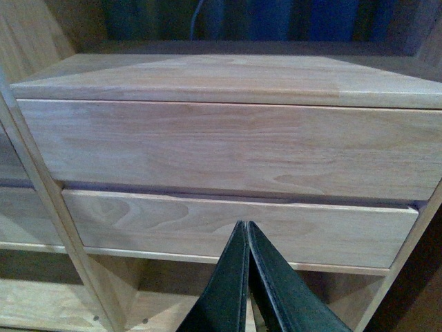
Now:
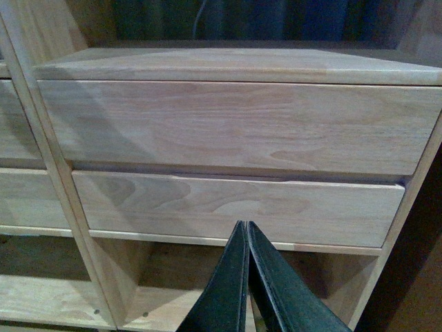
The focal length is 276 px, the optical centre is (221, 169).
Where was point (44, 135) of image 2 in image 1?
[29, 155]
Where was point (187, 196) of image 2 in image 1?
[185, 216]
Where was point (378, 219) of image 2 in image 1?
[388, 242]
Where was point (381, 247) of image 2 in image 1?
[389, 267]
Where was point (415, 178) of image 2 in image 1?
[430, 203]
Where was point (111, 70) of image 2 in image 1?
[98, 89]
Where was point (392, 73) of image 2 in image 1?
[413, 96]
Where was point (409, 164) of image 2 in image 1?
[425, 190]
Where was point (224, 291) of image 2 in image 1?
on the gripper
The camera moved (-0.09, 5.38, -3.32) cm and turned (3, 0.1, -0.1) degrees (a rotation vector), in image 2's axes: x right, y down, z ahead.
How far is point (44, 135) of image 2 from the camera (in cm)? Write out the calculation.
In image 1: (29, 155)
Lens distortion: small
Corrected for the turn = (29, 155) rotated by (-3, -0.1, 0.1) degrees = (29, 169)
Shift in y = 169 - 135 = 34 px
Pixels from centre = 169 - 169 = 0 px
Depth = (focal length * move down - pixels from centre * move ahead) / shift = (276 * 5.38 - 0 * (-3.32)) / 34 = (1484.88 - 0) / 34 = 1484.88 / 34 = 43.7 cm
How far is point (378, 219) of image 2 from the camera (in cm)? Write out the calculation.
In image 1: (388, 242)
Lens distortion: small
Corrected for the turn = (388, 242) rotated by (-3, -0.1, 0.1) degrees = (390, 258)
Shift in y = 258 - 219 = 39 px
Pixels from centre = 258 - 169 = 89 px
Depth = (focal length * move down - pixels from centre * move ahead) / shift = (276 * 5.38 - 89 * (-3.32)) / 39 = (1484.88 - (-295.48)) / 39 = 1780.36 / 39 = 45.7 cm
